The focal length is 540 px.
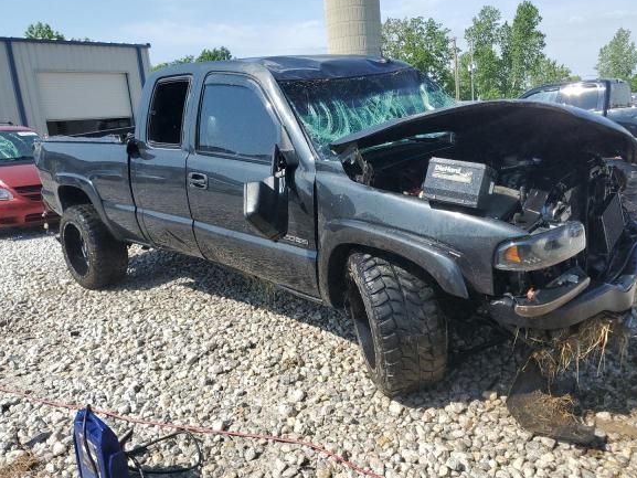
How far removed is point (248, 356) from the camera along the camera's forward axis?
3.58 m

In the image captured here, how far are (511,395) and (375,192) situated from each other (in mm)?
1216

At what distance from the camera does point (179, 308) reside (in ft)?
14.8

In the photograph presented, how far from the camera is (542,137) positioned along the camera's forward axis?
2.91m

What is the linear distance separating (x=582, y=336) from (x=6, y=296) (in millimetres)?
4917

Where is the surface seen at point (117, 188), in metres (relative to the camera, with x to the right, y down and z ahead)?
(-1.64, -0.41, 4.45)

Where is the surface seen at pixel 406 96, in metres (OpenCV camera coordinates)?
(0.62, -1.00, 3.79)

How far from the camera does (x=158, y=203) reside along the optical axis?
4.10 metres

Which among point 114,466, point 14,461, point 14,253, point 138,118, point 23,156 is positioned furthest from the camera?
point 23,156

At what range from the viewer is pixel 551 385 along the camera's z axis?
2744mm

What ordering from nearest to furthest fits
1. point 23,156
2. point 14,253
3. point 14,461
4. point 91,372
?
1. point 14,461
2. point 91,372
3. point 14,253
4. point 23,156

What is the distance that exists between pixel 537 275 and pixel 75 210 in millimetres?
4125

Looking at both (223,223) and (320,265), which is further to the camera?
(223,223)

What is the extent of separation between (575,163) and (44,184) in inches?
191

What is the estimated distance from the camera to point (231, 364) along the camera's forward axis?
137 inches

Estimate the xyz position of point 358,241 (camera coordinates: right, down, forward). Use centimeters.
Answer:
(20, 1, 274)

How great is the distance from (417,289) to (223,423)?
1.24m

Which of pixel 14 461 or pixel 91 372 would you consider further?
pixel 91 372

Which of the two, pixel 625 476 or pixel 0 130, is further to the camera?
pixel 0 130

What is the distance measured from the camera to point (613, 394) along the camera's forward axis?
2.81 m

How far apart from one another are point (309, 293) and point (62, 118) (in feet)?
69.1

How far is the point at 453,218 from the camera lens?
7.92ft

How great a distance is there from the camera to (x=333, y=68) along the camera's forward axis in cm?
367
